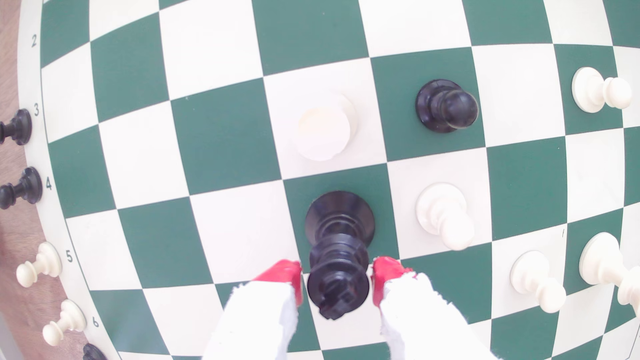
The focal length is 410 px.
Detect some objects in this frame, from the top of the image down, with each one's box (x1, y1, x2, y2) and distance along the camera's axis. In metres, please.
- green and white chessboard: [18, 0, 640, 360], 0.140 m
- white chess pawn: [572, 67, 632, 113], 0.126 m
- black chess pawn: [415, 79, 478, 133], 0.113 m
- white chess pawn: [294, 92, 358, 161], 0.109 m
- black chess pawn: [0, 109, 32, 145], 0.134 m
- black chess pawn: [0, 167, 43, 209], 0.141 m
- white chess pawn: [416, 183, 475, 250], 0.134 m
- white chess pawn: [579, 232, 640, 316], 0.138 m
- white chess pawn: [16, 242, 62, 288], 0.151 m
- white chess pawn: [510, 251, 566, 313], 0.143 m
- white chess pawn: [43, 299, 86, 346], 0.158 m

